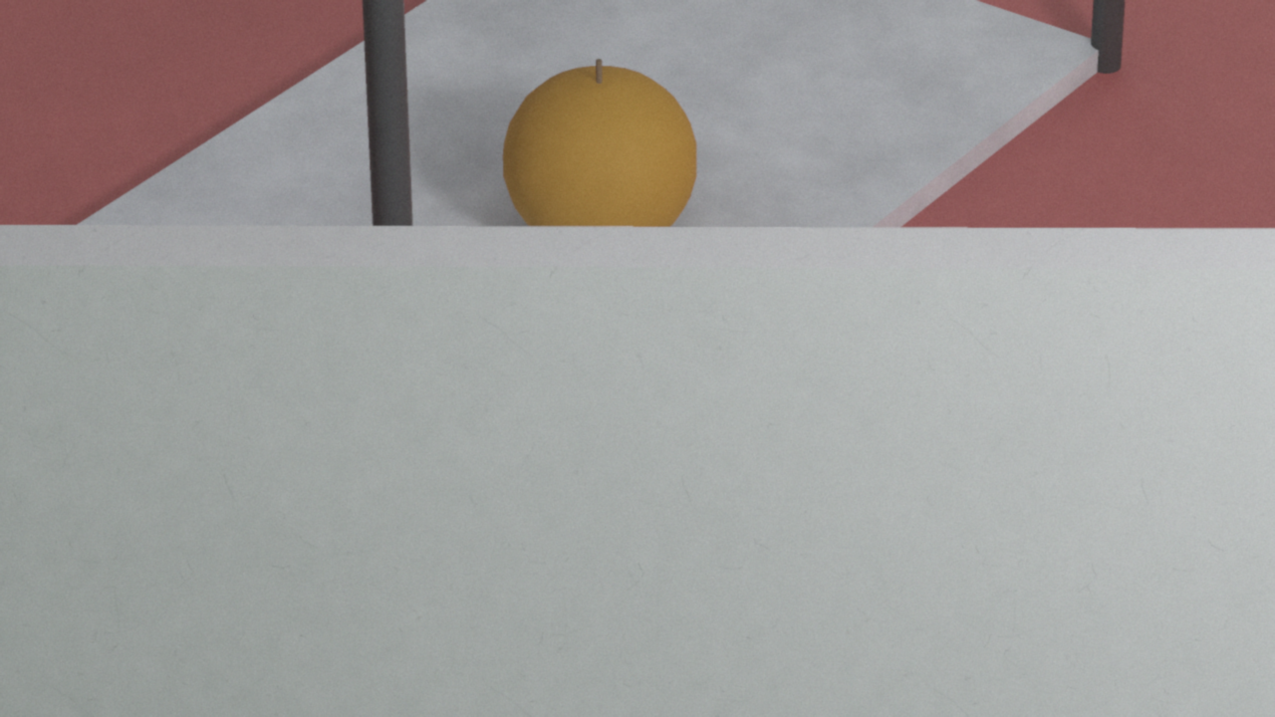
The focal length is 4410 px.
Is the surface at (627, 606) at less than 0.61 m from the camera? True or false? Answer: false
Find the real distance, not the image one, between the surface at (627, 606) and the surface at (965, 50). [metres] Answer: A string stretched from the surface at (627, 606) to the surface at (965, 50) would measure 0.79 m.
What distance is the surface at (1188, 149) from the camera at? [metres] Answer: The image puts the surface at (1188, 149) at a depth of 1.91 m.
